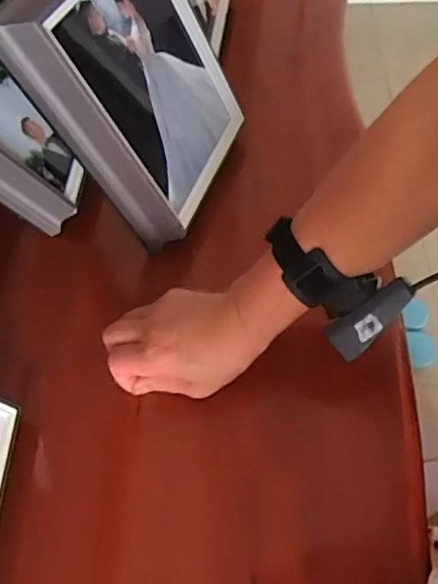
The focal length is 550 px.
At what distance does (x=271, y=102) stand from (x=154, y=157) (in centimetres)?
26.5

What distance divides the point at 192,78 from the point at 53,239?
199 millimetres

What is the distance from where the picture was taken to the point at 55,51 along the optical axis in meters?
0.364

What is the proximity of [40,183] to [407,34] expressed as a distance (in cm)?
163.2

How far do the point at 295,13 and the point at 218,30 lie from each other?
0.433ft

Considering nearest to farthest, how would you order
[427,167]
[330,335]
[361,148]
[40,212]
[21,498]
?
[427,167] → [361,148] → [330,335] → [21,498] → [40,212]

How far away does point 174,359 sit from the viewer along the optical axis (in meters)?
0.397

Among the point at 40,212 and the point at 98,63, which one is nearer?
the point at 98,63

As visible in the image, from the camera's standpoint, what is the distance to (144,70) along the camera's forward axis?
0.444 m

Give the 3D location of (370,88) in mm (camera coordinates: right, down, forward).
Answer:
(499, -673, 1726)

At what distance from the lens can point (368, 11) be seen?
1.656 metres

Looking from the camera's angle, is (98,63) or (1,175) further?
(1,175)

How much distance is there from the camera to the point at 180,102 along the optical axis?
49.0 cm

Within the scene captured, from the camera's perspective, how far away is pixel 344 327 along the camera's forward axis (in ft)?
1.262

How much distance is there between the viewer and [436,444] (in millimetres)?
1018

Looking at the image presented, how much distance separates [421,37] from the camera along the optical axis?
67.26 inches

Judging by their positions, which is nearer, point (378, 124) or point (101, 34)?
point (378, 124)

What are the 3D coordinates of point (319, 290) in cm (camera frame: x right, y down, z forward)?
(6.9, -0.1, 37.1)

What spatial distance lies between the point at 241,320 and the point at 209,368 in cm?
4.1

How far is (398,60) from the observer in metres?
1.724

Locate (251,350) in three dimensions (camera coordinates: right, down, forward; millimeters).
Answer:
(24, 40, 402)

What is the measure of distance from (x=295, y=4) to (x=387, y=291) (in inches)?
20.74

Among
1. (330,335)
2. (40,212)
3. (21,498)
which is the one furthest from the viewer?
(40,212)
